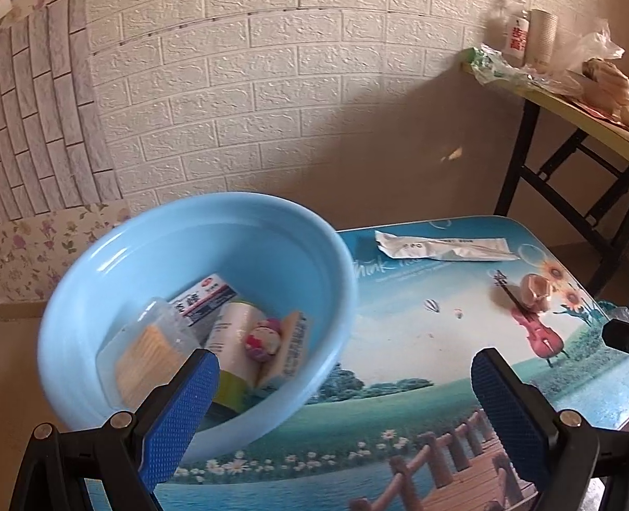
Operator: Which one's nearer, the light blue basin at pixel 200,251 or the small pink round toy at pixel 265,348?
Options: the light blue basin | the small pink round toy
Robot: the small pink round toy
Operator: How far would I have to move to get from the small pink round toy at pixel 265,348 to the light blue basin at pixel 200,251 in a straight line?
Options: 14.0 cm | 6.6 cm
Robot: 14.0 cm
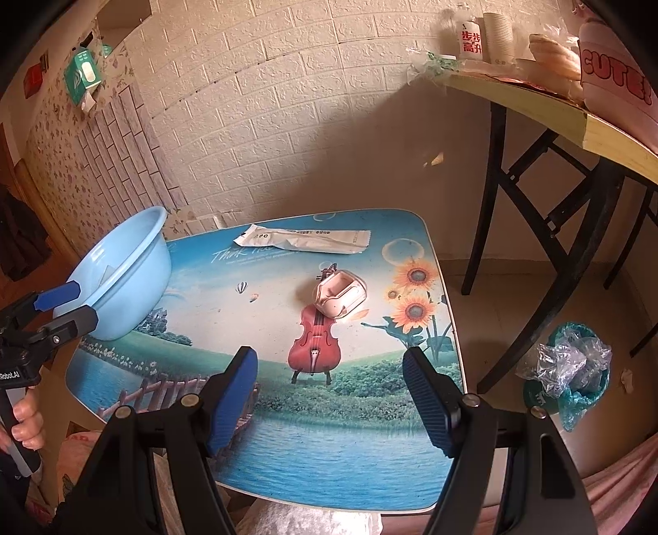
Operator: Which one's nearer, the point at 310,411 or the small pink case at pixel 339,298?
Options: the small pink case at pixel 339,298 | the point at 310,411
Robot: the point at 310,411
Operator: How far would I have to move to get from the small pink case at pixel 339,298 to the point at 232,159 in a straight line?
Options: 759.9 cm | 347.1 cm | 72.4 cm | 158.5 cm
Robot: 72.4 cm
